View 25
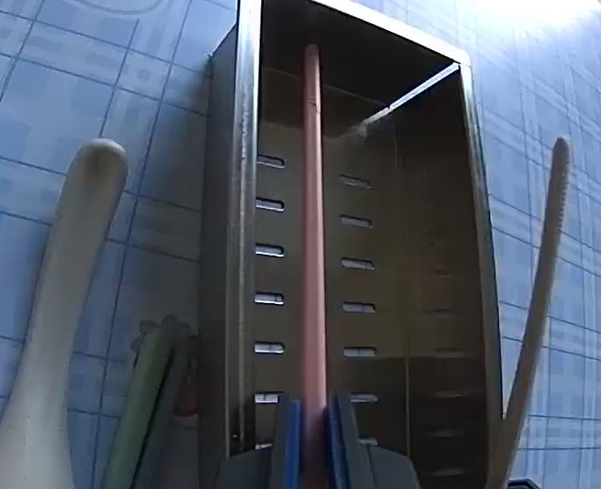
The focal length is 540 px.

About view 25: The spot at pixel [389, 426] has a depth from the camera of 186 millimetres.
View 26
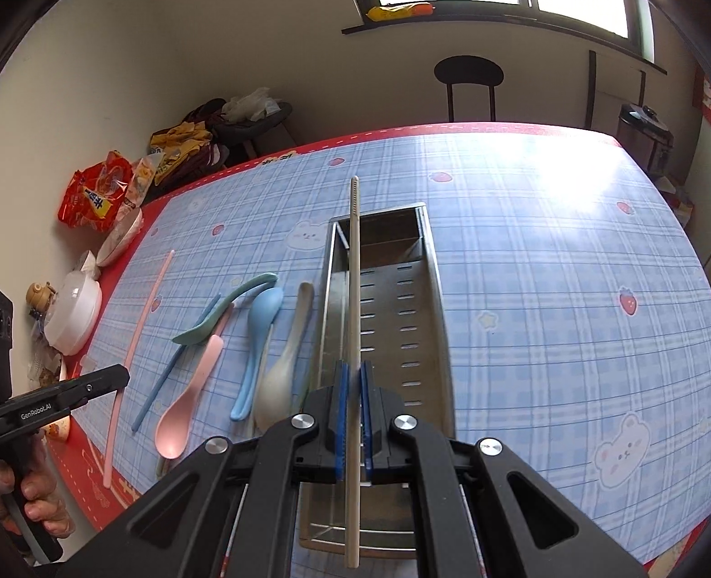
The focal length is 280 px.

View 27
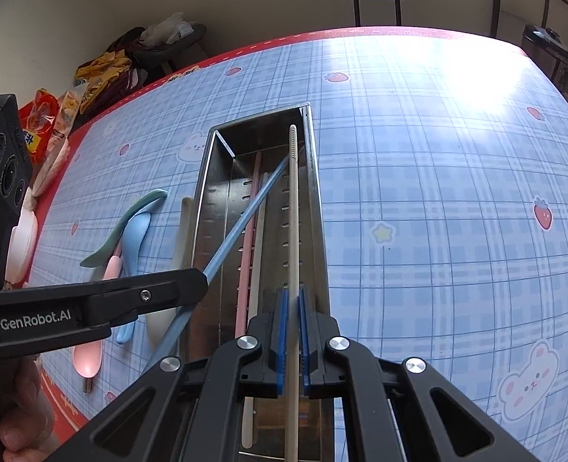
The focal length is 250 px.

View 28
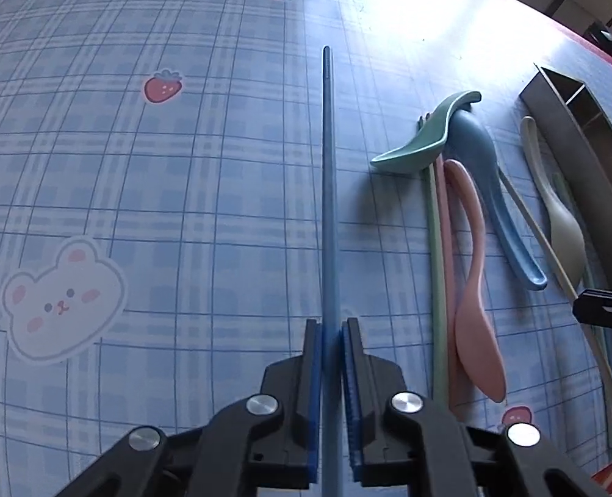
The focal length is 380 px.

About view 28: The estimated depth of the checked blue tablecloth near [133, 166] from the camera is 182 millimetres.
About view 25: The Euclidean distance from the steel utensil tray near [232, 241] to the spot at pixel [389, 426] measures 99 millimetres.
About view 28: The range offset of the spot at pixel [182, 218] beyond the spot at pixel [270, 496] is 43 millimetres.
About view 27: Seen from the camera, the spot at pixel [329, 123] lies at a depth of 230 millimetres.
